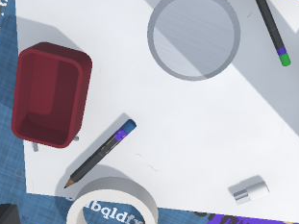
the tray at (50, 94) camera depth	36.3 cm
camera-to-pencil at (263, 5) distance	30.0 cm
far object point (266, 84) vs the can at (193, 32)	Point (266, 84)
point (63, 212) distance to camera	42.1 cm
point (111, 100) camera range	36.0 cm
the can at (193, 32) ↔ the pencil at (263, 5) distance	14.0 cm
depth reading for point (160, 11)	19.1 cm
